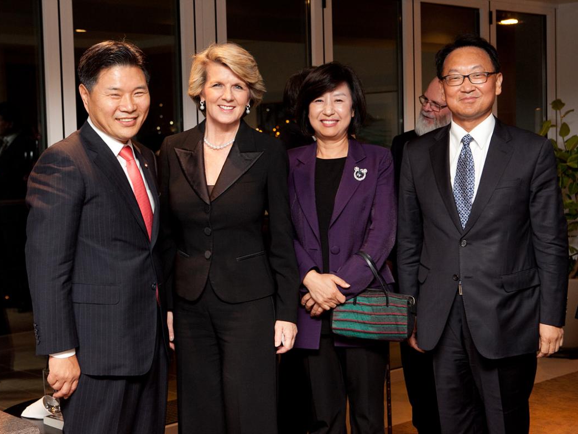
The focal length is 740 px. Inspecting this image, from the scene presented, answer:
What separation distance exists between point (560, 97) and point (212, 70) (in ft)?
16.3

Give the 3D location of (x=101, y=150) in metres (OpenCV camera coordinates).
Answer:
(-0.59, -0.21, 2.34)

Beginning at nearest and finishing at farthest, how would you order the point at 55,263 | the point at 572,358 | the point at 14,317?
the point at 55,263, the point at 14,317, the point at 572,358

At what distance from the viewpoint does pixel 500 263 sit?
2685mm

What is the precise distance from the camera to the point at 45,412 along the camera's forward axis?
3.15 m

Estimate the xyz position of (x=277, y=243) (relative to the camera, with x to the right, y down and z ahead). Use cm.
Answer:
(-4, 10, 278)

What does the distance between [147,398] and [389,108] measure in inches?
150

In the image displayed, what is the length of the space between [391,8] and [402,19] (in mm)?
118

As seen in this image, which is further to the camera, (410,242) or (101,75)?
(410,242)

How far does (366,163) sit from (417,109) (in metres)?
3.05

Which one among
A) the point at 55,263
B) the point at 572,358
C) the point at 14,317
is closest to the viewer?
the point at 55,263

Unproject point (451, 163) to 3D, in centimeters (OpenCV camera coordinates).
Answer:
(61, -20, 283)

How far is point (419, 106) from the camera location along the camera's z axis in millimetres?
5872

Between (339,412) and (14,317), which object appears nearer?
(339,412)

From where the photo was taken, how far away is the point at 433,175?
282 cm

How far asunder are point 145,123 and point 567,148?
11.8ft

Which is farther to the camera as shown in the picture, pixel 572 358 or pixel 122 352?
pixel 572 358

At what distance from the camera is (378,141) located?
5.71 meters

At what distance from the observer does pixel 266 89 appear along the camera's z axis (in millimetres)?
5139

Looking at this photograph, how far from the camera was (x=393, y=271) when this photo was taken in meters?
3.73

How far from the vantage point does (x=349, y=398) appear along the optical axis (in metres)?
2.95

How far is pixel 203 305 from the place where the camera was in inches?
107

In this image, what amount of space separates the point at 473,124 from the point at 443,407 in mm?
1079
